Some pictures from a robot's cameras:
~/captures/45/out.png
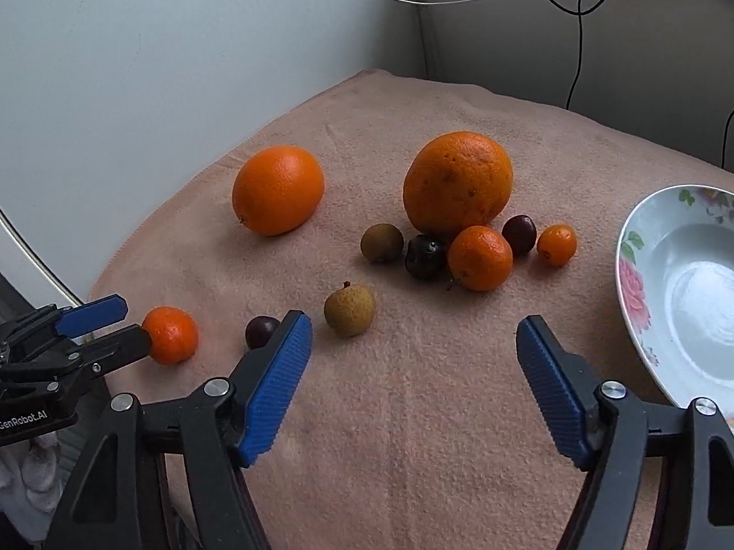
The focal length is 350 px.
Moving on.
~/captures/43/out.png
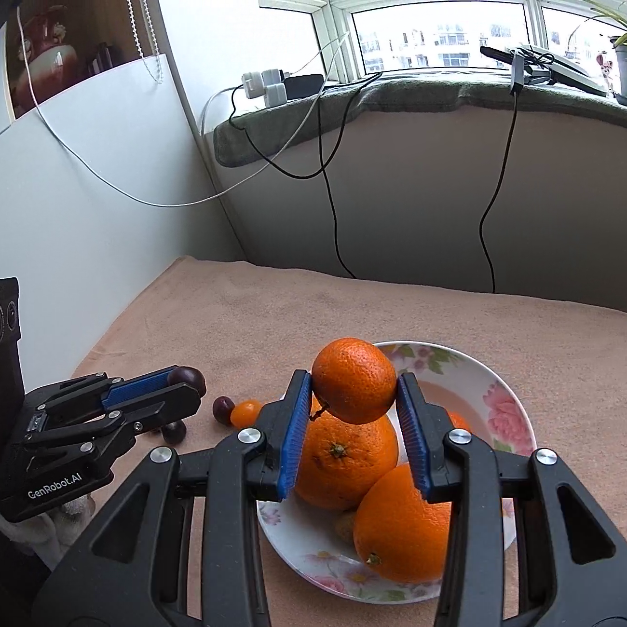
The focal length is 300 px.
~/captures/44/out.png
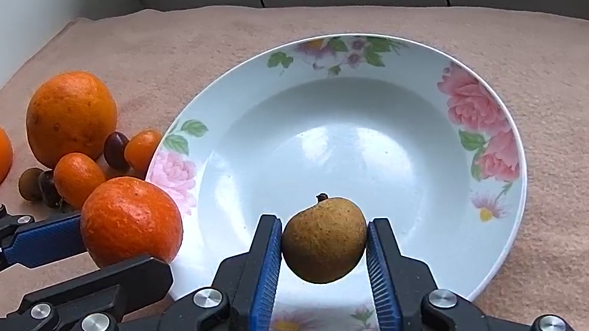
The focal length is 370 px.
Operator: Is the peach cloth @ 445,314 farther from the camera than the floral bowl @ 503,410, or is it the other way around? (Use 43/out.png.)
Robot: The peach cloth.
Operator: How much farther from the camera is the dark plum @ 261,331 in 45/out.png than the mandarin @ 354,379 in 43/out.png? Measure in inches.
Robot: 2.8 inches.
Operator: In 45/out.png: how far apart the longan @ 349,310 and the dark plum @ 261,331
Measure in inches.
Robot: 2.1 inches.
